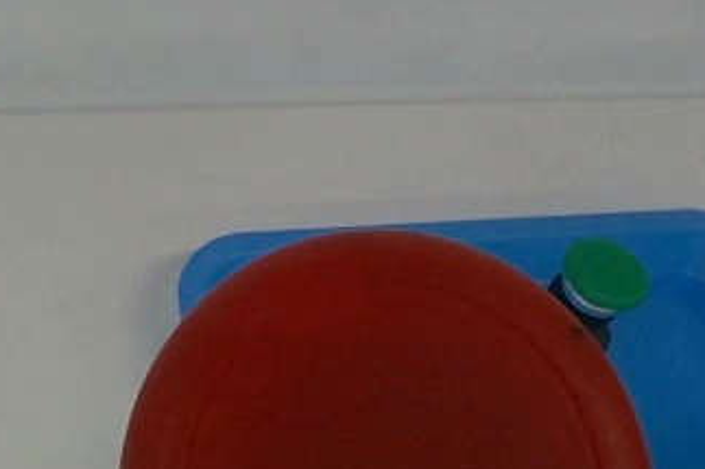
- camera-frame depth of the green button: 15.3 in
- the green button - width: 1.5 in
